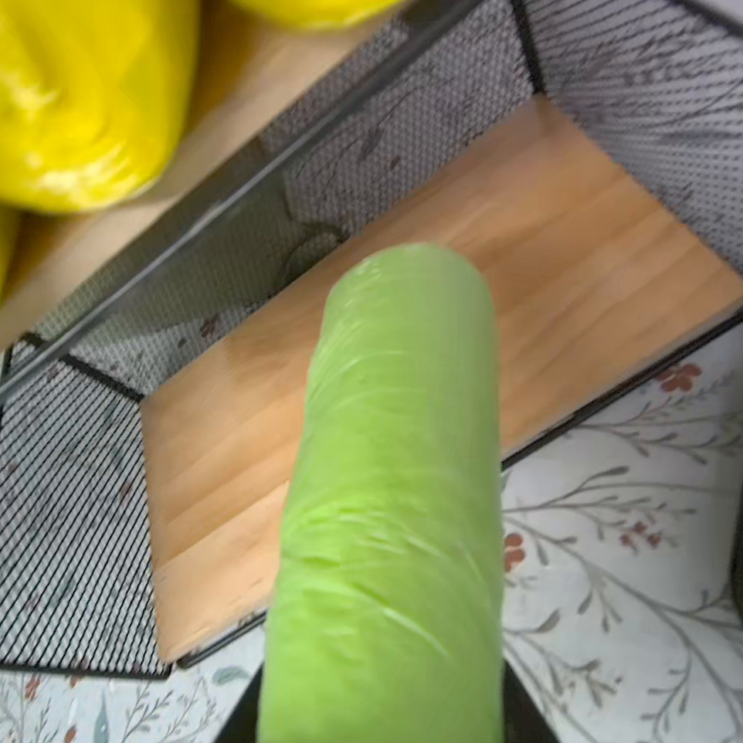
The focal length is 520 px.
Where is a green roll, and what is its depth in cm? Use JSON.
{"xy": [381, 690], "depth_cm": 7.0}
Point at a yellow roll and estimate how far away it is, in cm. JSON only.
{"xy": [15, 53], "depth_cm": 6.8}
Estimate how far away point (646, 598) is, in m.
0.176
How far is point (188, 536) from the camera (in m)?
0.262
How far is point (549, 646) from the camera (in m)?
0.184
